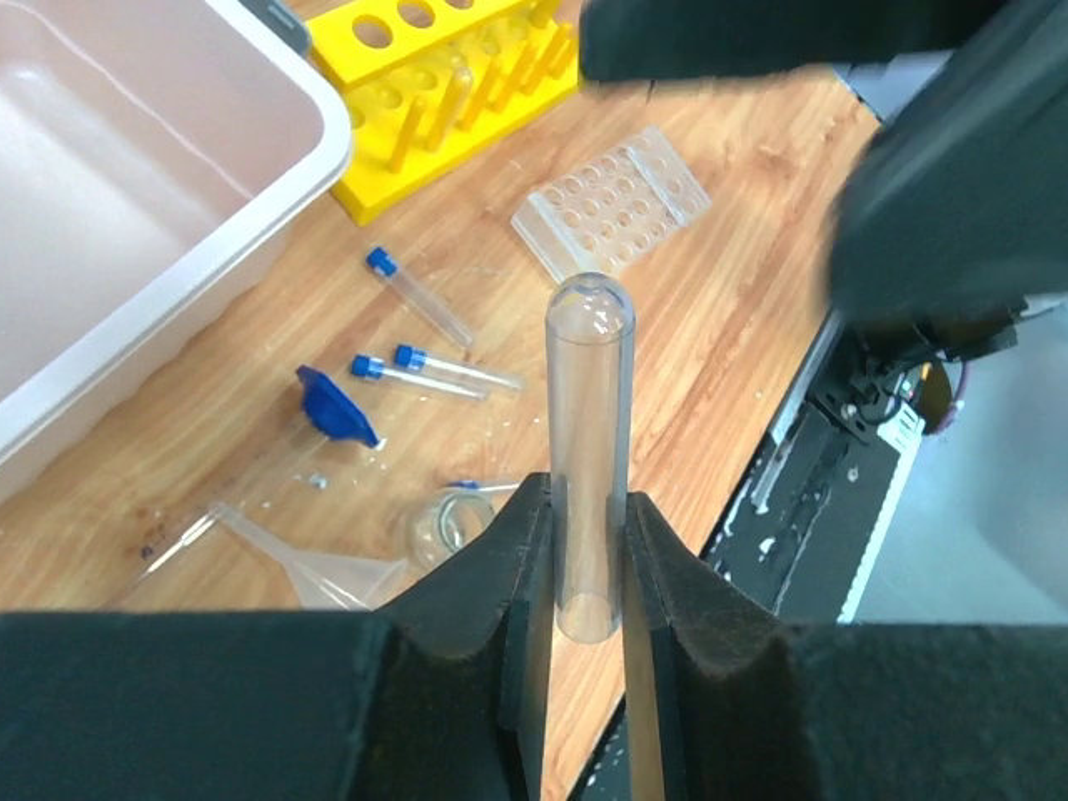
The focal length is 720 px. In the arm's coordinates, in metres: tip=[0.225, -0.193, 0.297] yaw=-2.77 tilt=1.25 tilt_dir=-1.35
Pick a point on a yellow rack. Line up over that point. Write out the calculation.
Yellow rack: at (389, 177)
Where the gripper would land: (588, 497)
Error right in the image ~ -0.027 m
Error up in the image ~ 0.254 m
Image right, in the arm's axes = (cos(yaw), sin(yaw)) = (cos(-2.77), sin(-2.77)) = (-0.932, -0.363)
Image up, in the arm's axes = (-sin(yaw), cos(yaw)) = (0.363, -0.932)
Move = error right * image right + error up * image up = -0.027 * (-0.932, -0.363) + 0.254 * (0.363, -0.932) = (0.117, -0.227) m
Goal = tip + move = (0.225, -0.193) + (0.117, -0.227) = (0.342, -0.420) m
Length of the move = sqrt(0.117**2 + (-0.227)**2) = 0.255 m
Lined up already (within 0.02 m)? 0.255 >= 0.02, so no
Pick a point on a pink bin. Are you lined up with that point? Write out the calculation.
Pink bin: at (72, 167)
Where the gripper would land: (588, 497)
Error right in the image ~ -0.190 m
Error up in the image ~ 0.215 m
Image right, in the arm's axes = (cos(yaw), sin(yaw)) = (cos(-2.77), sin(-2.77)) = (-0.932, -0.363)
Image up, in the arm's axes = (-sin(yaw), cos(yaw)) = (0.363, -0.932)
Move = error right * image right + error up * image up = -0.190 * (-0.932, -0.363) + 0.215 * (0.363, -0.932) = (0.255, -0.131) m
Goal = tip + move = (0.225, -0.193) + (0.255, -0.131) = (0.480, -0.324) m
Length of the move = sqrt(0.255**2 + (-0.131)**2) = 0.287 m
Lined up (within 0.02 m)? 0.287 >= 0.02, so no
